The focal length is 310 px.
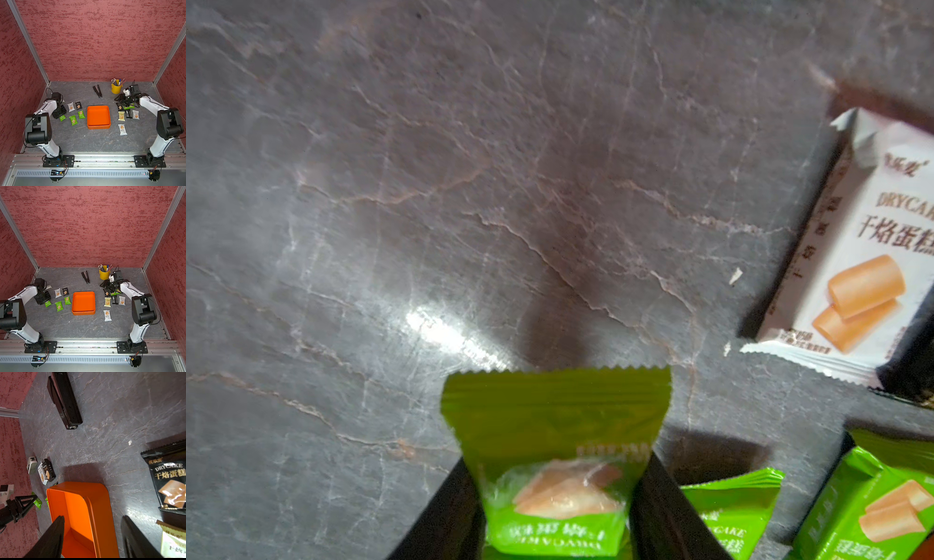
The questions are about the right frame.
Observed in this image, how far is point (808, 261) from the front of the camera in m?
0.11

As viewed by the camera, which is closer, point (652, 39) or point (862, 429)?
point (652, 39)

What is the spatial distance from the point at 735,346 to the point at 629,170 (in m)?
0.08

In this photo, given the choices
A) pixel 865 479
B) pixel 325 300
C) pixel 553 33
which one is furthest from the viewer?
pixel 865 479

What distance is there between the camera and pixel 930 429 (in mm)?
147

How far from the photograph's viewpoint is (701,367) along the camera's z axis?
0.13m

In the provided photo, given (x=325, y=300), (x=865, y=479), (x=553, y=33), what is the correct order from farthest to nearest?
(x=865, y=479)
(x=325, y=300)
(x=553, y=33)

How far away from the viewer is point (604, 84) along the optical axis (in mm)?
100

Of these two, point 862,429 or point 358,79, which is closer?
point 358,79

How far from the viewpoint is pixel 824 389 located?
0.450ft

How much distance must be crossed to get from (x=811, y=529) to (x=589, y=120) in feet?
0.66

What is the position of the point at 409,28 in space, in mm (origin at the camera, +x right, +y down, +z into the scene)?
(-45, -70, 93)

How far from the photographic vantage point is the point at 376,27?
0.304 ft

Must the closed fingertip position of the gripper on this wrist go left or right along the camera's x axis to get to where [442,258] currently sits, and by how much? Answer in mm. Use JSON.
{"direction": "left", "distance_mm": 42}

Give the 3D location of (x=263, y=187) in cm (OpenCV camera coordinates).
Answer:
(-9.9, -2.9, 10.4)

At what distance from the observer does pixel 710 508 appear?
5.20 inches

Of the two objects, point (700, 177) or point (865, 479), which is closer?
point (700, 177)

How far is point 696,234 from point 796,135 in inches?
1.71

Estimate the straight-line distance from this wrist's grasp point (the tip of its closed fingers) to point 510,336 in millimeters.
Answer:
44

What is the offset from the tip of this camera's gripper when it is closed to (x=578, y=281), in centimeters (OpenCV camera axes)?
(0.7, -4.9, 2.2)

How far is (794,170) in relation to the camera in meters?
0.11

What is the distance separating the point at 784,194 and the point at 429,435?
0.16m

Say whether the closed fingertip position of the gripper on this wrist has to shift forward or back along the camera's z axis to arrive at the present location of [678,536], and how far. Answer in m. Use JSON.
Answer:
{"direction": "back", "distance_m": 0.035}

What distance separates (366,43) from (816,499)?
0.835 ft

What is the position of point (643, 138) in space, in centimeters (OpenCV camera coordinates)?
(2.8, -4.4, 10.4)

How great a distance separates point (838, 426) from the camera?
0.14 m

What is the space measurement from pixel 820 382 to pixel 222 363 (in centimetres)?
24.3
